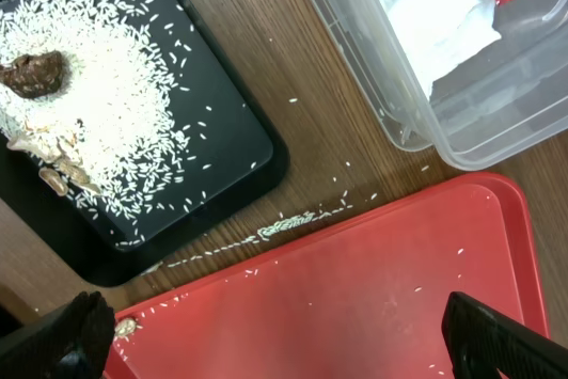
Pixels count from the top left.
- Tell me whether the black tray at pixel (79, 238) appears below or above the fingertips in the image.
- Above
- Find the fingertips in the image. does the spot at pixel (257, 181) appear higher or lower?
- Higher
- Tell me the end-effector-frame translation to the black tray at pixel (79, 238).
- Left 6.3 in, down 3.4 in, forward 6.3 in
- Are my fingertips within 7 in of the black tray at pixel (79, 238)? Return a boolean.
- False
